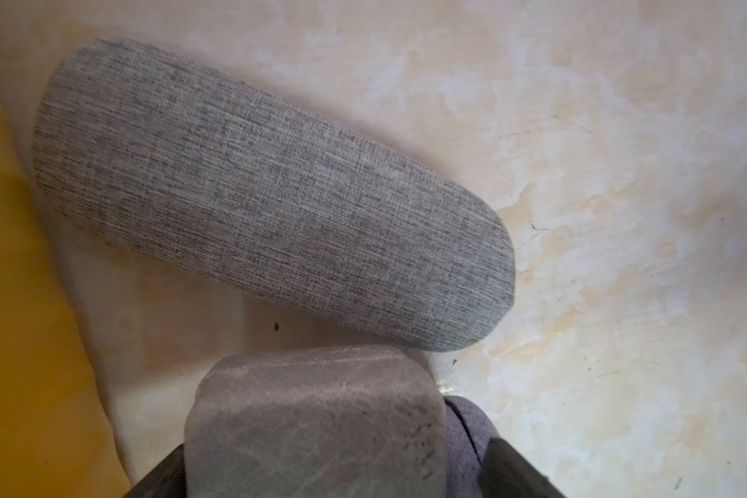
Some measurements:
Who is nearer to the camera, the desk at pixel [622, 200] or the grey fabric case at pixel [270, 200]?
grey fabric case
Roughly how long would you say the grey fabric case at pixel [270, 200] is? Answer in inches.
6.0
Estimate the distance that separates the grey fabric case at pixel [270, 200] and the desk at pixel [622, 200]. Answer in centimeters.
16.3
